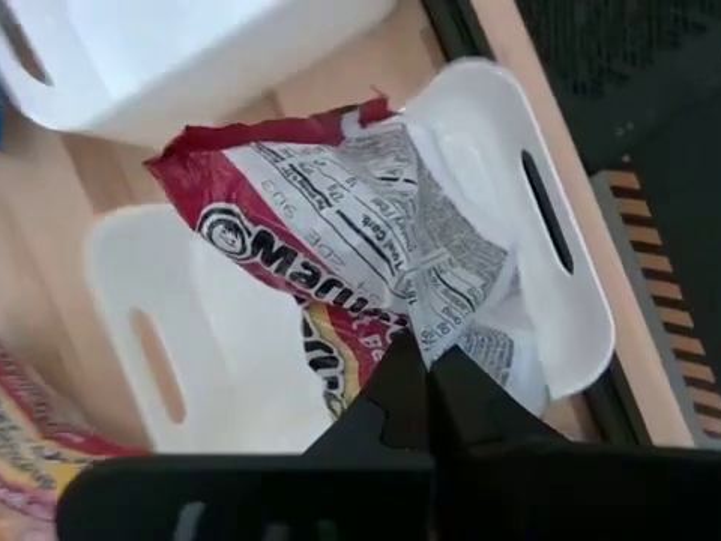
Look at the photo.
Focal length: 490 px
**Estimate depth: pixel <30, 24>. (Unit: centimeters)**
23 centimeters

**the depth at pixel <543, 123>? (Unit: centimeters)**
25 centimeters

**Is the maroon noodle packet located at <358, 248> in front of pixel <706, 122>, as seen from the camera? Yes or no?**
yes

**Depth reading at pixel <386, 283>? (Unit: centimeters)**
10 centimeters

**What's the distance to pixel <322, 71> from the camera position? (Unit: centimeters)**
27 centimeters

**Which lies at the greater depth: pixel <349, 244> or pixel <36, 417>?**
pixel <36, 417>

**Report the point-to-point distance between pixel <36, 417> and the maroon noodle packet located at <358, 248>. (Unit: centimeters)**
24 centimeters

